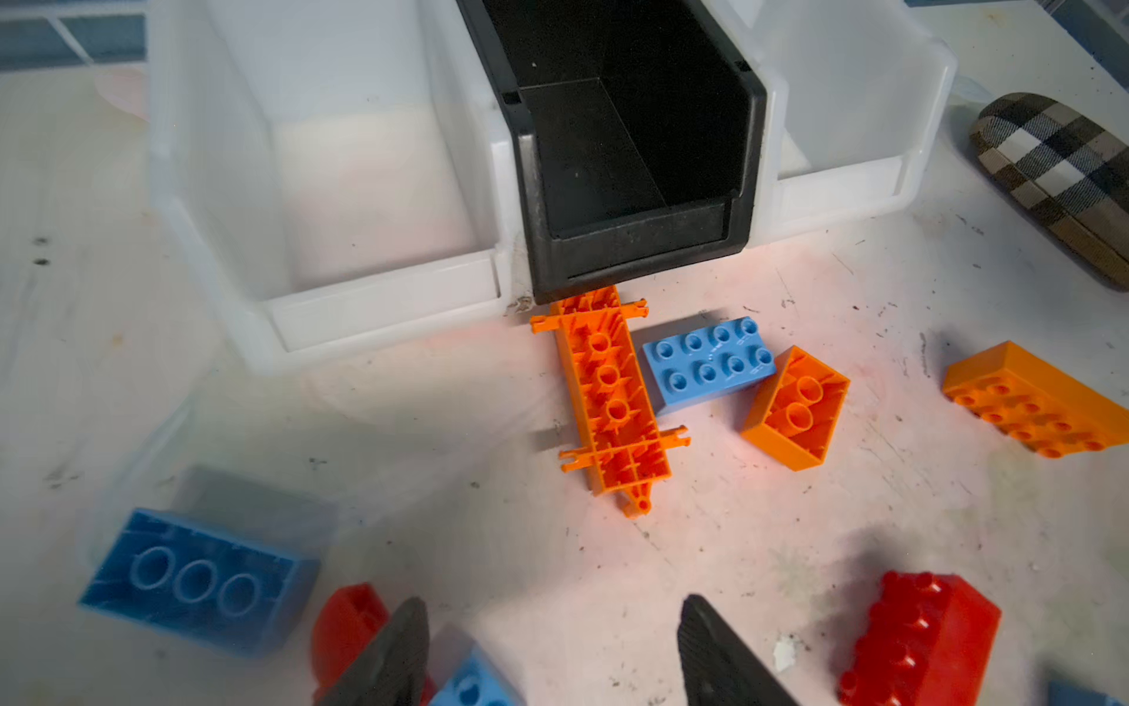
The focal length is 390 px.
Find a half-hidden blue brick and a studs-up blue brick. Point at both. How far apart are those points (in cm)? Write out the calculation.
Half-hidden blue brick: at (470, 683), depth ≈ 14.0 cm
Studs-up blue brick: at (710, 362), depth ≈ 19.8 cm
Difference across the image ≈ 15.3 cm
Depth difference = 19.8 − 14.0 = 5.8 cm
Total distance = √(difference across the image² + depth difference²) = √(15.3² + 5.8²) = 16.4 cm
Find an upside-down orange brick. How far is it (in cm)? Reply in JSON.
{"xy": [795, 405], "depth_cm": 19.1}
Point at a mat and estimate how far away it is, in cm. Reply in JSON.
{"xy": [428, 429], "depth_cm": 18.8}
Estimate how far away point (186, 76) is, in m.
0.153
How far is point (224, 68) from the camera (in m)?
0.192
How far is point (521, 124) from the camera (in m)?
0.152
